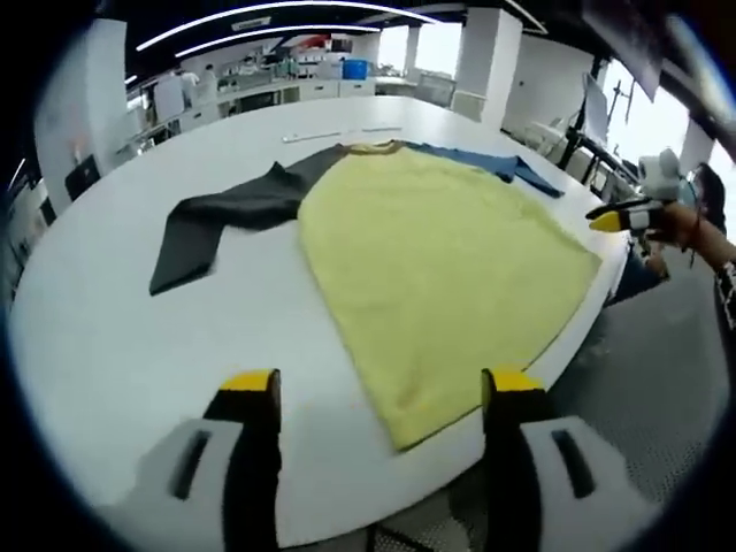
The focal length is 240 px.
[request] Guess how far the yellow garment at [443, 259] is from the lens. Report lengths in cm. A rough figure will do. Reply in plain English.
[reply] The depth is 24 cm.
[request] Guess how far the point at [193, 222] is from the lens. Report lengths in cm. A rough figure will do. Reply in plain English.
[reply] The point at [193, 222] sits about 25 cm away.
[request] Which sits in front relative to the camera, the point at [317, 109] or the point at [200, 344]? Reply in plain English.
[reply] the point at [200, 344]
